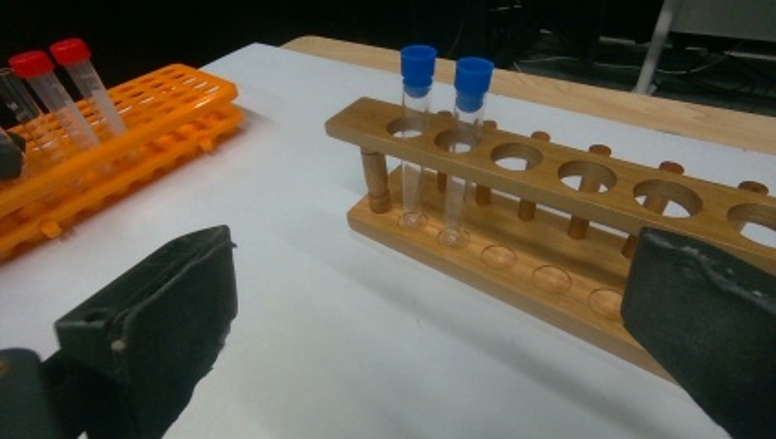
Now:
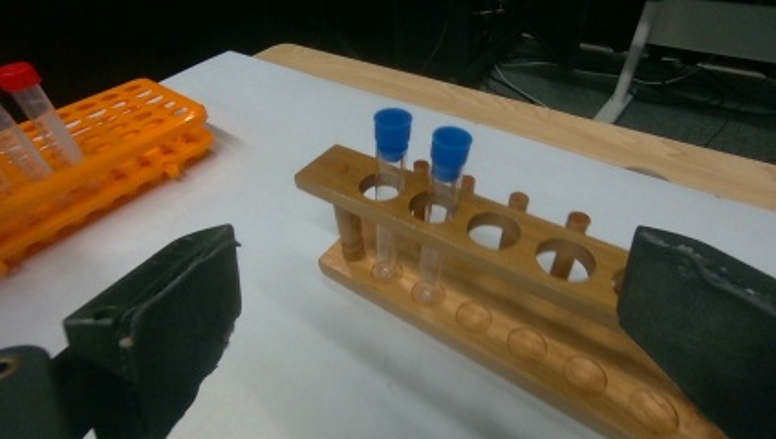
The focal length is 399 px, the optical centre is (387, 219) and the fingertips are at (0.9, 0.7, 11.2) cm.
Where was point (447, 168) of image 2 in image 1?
[471, 96]
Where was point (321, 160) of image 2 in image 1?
[349, 109]
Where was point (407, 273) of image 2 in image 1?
[432, 222]
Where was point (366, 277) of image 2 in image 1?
[393, 226]
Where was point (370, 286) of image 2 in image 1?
[396, 233]
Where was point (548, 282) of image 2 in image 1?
[571, 195]
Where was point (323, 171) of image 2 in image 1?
[351, 117]
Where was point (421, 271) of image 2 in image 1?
[446, 220]
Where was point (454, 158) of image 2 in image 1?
[478, 83]
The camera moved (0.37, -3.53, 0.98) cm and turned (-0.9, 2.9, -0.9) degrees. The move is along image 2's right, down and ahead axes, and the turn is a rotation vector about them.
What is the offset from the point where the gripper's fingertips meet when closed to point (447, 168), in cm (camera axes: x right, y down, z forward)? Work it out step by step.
In image 1: (471, 96)
Lens distortion: small
Without the rotation = (471, 96) rotated by (0.9, -2.9, 0.9) degrees = (452, 91)
Disparity in y = 91 - 168 = -77 px
Pixels from centre = 91 - 219 = -128 px
Depth = (focal length · move down - pixels from centre · move ahead) / disparity = (399 · (-3.53) - (-128) · 0.98) / (-77) = (-1408.47 - (-125.44)) / (-77) = -1283.03 / (-77) = 16.7 cm
Right of the camera = (x - centre x) · depth / focal length = (447 - 387) · 16.7 / 399 = 2.5 cm
Down from the camera = (y - centre y) · depth / focal length = (168 - 219) · 16.7 / 399 = -2.1 cm
From the fingertips = (right, down, depth) - fingertips = (2.5, -2.1, 16.7) - (0.9, 0.7, 11.2) = (1.6, -2.8, 5.5) cm
If I closed now, would that point be between the fingertips? no
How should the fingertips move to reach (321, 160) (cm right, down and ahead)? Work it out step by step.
In image 1: (349, 109)
Lens distortion: small
Without the rotation = (349, 109) rotated by (0.9, -2.9, 0.9) degrees = (330, 101)
Disparity in y = 101 - 160 = -59 px
Pixels from centre = 101 - 219 = -118 px
Depth = (focal length · move down - pixels from centre · move ahead) / disparity = (399 · (-3.53) - (-118) · 0.98) / (-59) = (-1408.47 - (-115.64)) / (-59) = -1292.83 / (-59) = 21.9 cm
Right of the camera = (x - centre x) · depth / focal length = (321 - 387) · 21.9 / 399 = -3.6 cm
Down from the camera = (y - centre y) · depth / focal length = (160 - 219) · 21.9 / 399 = -3.2 cm
From the fingertips = (right, down, depth) - fingertips = (-3.6, -3.2, 21.9) - (0.9, 0.7, 11.2) = (-4.5, -3.9, 10.7) cm
If I closed now, would that point be between the fingertips? no
